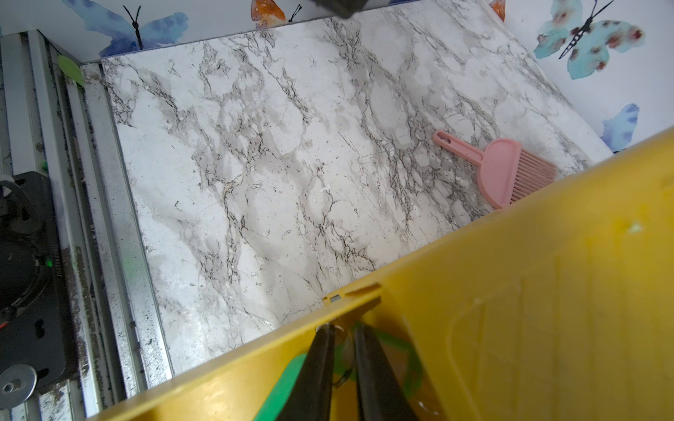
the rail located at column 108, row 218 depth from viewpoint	27.2 centimetres
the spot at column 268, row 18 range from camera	43.4 centimetres
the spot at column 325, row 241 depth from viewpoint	28.0 centimetres
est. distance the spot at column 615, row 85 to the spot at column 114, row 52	81.4 centimetres
